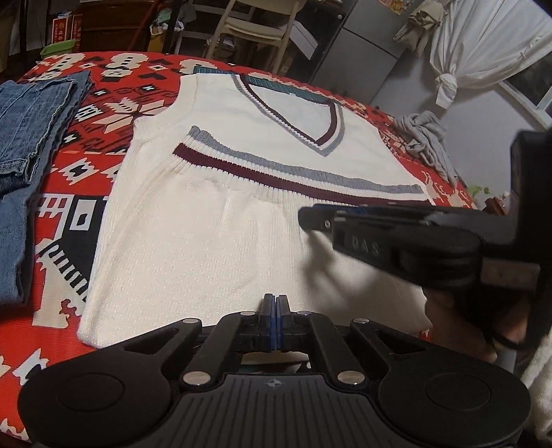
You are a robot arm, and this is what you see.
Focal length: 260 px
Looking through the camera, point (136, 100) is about 10.5 in away.
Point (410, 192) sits 13.2 in from the camera.
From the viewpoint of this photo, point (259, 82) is 16.5 in away.
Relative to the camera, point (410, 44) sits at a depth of 48.0 in.
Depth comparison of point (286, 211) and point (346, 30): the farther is point (346, 30).
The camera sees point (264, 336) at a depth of 3.9 in.
